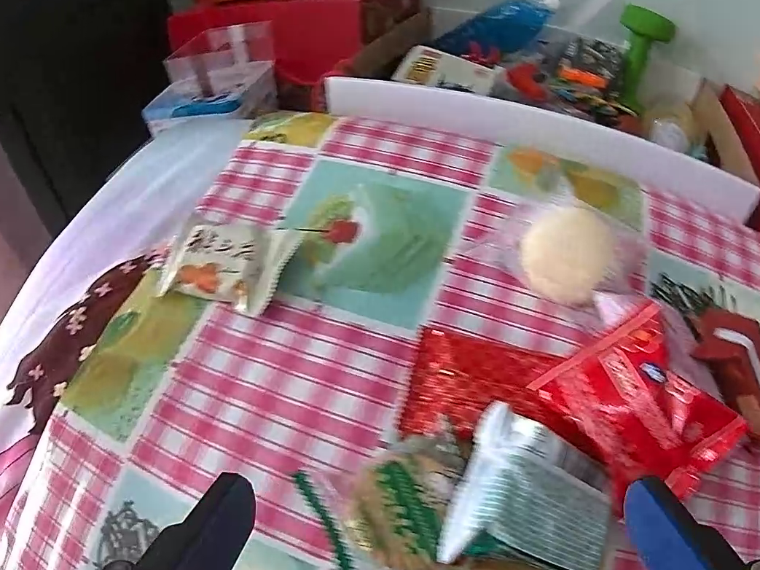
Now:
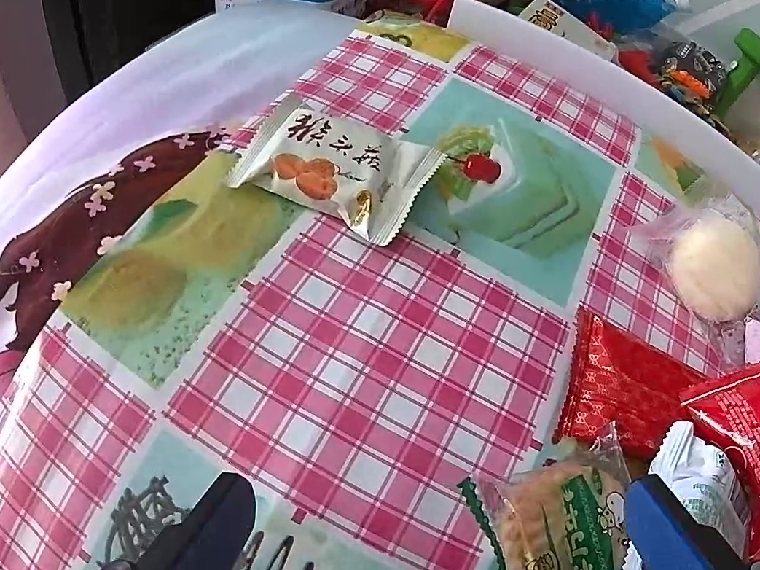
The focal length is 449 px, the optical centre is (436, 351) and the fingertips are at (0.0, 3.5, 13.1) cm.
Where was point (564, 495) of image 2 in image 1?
[378, 477]
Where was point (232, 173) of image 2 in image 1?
[157, 286]
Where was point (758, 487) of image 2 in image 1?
[603, 452]
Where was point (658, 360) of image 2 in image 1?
[503, 354]
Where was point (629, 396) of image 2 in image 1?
[466, 391]
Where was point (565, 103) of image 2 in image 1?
[420, 149]
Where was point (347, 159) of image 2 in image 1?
[228, 258]
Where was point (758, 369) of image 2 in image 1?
[600, 339]
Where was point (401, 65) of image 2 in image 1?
[278, 161]
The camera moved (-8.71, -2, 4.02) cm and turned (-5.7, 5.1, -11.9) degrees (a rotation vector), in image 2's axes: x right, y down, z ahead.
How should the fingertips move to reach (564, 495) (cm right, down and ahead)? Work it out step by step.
In image 1: (378, 477)
Lens distortion: small
Without the rotation = (378, 477) rotated by (5.7, -5.1, 11.9) degrees = (318, 413)
Disparity in x = 318 - 564 = -246 px
Pixels from centre = 318 - 436 = -118 px
Depth = (focal length × move right - pixels from centre × move ahead) / disparity = (449 × (-8.71) - (-118) × 4.02) / (-246) = (-3910.79 - (-474.36)) / (-246) = -3436.43 / (-246) = 14.0 cm
Right of the camera ≈ 4.3 cm
Down from the camera ≈ 4.8 cm
From the fingertips = (right, down, depth) - fingertips = (4.3, 4.8, 14.0) - (0.0, 3.5, 13.1) = (4.3, 1.3, 0.9) cm
Between the fingers? maybe
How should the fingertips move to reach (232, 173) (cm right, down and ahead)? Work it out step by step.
In image 1: (157, 286)
Lens distortion: too large to triangulate
Estimated depth ≈ 17.7 cm
Right of the camera ≈ -9.2 cm
Down from the camera ≈ -8.0 cm
From the fingertips = (right, down, depth) - fingertips = (-9.2, -8.0, 17.7) - (0.0, 3.5, 13.1) = (-9.2, -11.5, 4.6) cm
Between the fingers? no
